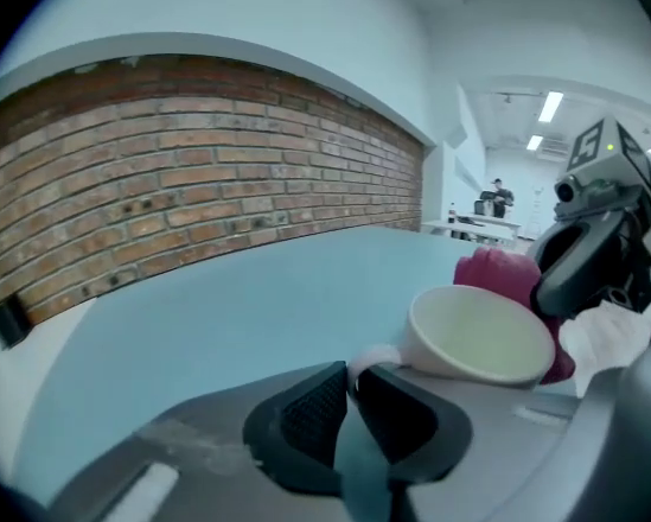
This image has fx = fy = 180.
What is the depth value of point (180, 242)?
1: 46.8 centimeters
2: 32.6 centimeters
3: 67.3 centimeters
1
am i right that point (192, 174) is further from camera than point (409, 156)
1: Yes
2: No
2
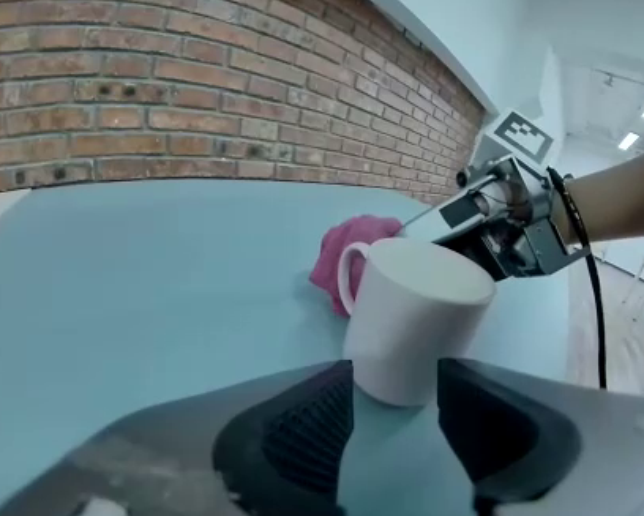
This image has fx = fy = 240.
What is the depth value of point (229, 355)?
1: 58.3 centimeters
2: 31.4 centimeters
3: 16.9 centimeters
4: 108.1 centimeters
3
am i right that the cloth seen at (330, 256) is further from camera than the mug seen at (412, 311)
1: No
2: Yes
2
